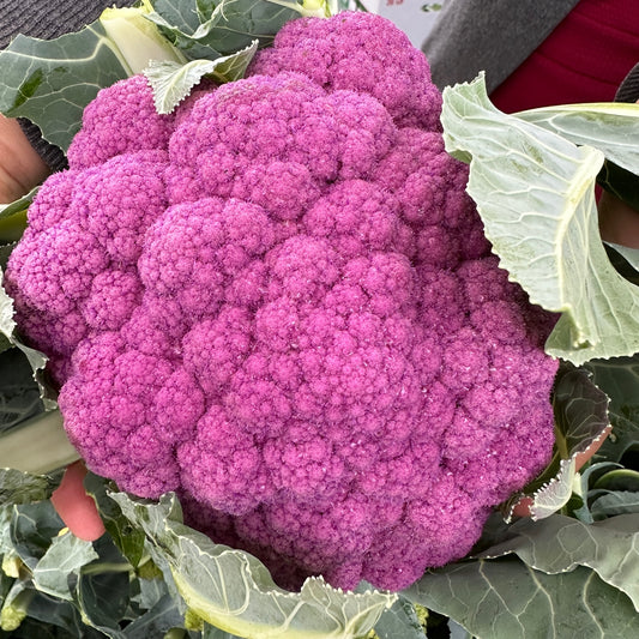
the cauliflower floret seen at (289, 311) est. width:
9 inches
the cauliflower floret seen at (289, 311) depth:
15 inches
